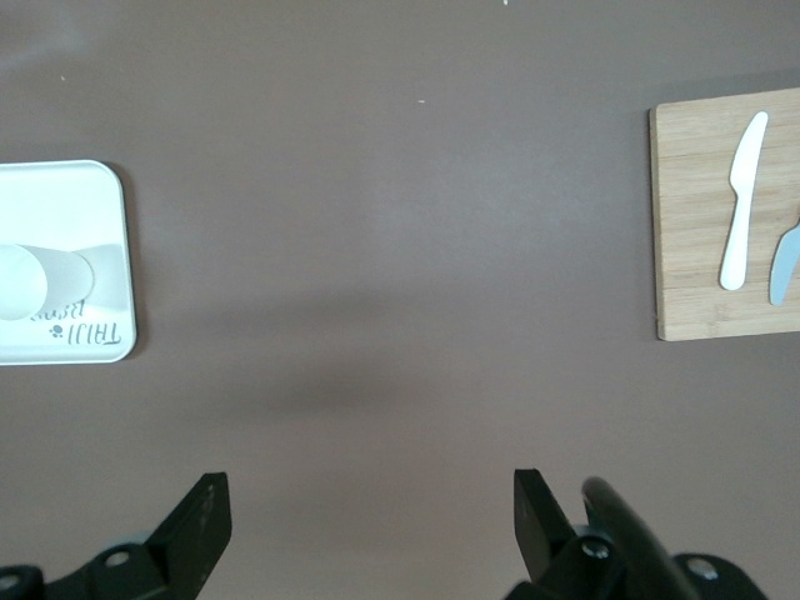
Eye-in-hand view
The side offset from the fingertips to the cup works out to 33 cm left.
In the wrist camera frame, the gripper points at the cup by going up.
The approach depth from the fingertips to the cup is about 30 cm.
